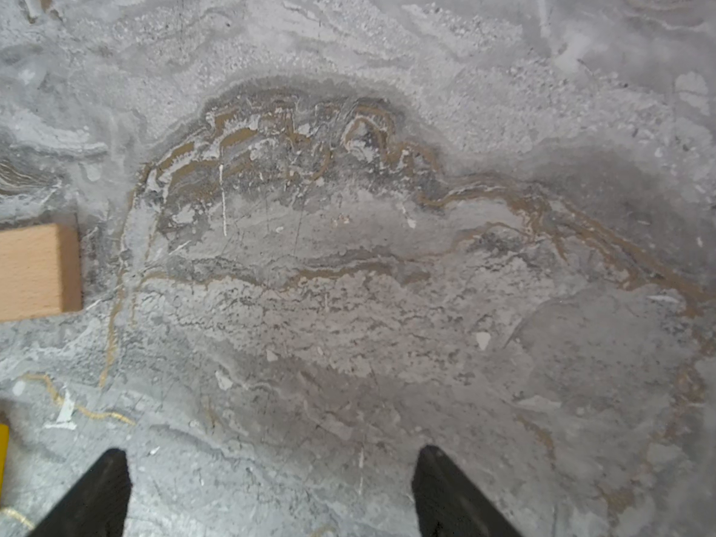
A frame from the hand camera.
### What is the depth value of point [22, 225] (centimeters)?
From the lens, point [22, 225] is about 13.8 cm away.

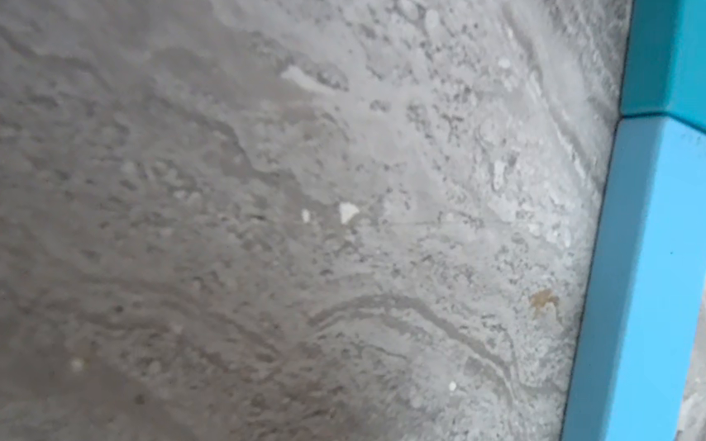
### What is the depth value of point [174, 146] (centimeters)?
From the lens, point [174, 146] is about 9.6 cm away.

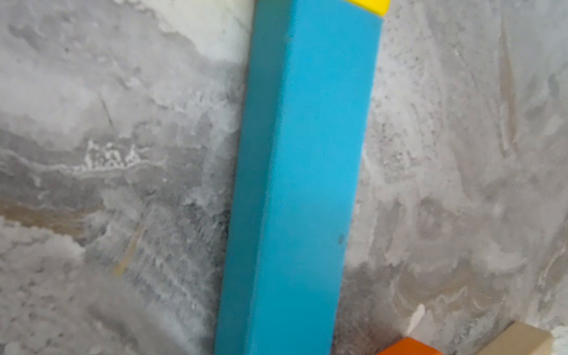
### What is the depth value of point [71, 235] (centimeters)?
From the lens, point [71, 235] is about 6.7 cm away.

